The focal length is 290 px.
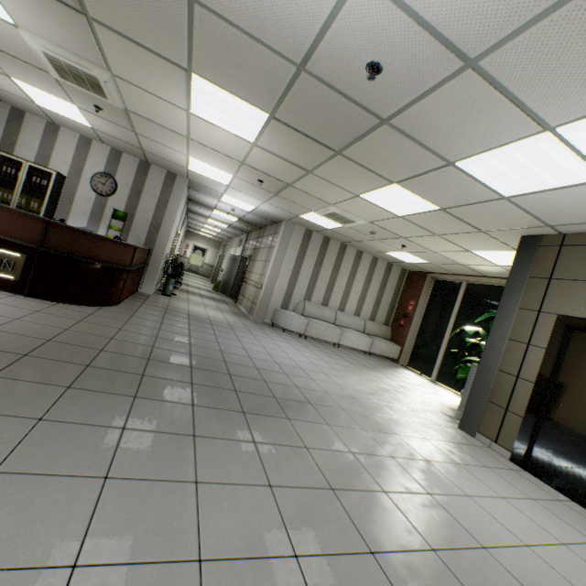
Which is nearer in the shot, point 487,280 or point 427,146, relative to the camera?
point 427,146

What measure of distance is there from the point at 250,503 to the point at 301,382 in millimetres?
2759

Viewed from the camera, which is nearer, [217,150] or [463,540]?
[463,540]

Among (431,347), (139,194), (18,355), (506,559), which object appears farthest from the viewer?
(431,347)

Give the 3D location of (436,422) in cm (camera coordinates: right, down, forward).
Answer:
(229, 207, 468)

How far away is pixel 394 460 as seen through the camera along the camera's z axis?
2949 mm

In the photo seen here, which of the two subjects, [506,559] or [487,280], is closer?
[506,559]

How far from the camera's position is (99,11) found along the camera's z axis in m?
2.81

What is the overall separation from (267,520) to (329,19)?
340cm

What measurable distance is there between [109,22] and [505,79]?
3660 mm

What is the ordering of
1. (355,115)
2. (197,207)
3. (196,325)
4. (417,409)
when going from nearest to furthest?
(355,115)
(417,409)
(196,325)
(197,207)

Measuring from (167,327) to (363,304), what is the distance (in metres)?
6.98

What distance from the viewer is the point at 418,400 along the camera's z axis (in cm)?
577

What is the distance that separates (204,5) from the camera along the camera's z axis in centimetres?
239

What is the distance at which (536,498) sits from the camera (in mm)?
3115

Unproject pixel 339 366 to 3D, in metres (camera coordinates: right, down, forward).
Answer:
(1.03, 1.64, 6.53)

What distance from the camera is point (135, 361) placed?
332 cm

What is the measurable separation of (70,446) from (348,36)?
3.42 meters

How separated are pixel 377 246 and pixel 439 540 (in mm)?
7486

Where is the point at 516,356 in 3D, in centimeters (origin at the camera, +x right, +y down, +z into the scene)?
(330, 94, 432)

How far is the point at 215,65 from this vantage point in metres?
3.05

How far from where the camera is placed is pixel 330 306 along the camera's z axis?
991 centimetres

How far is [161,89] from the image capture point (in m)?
3.84
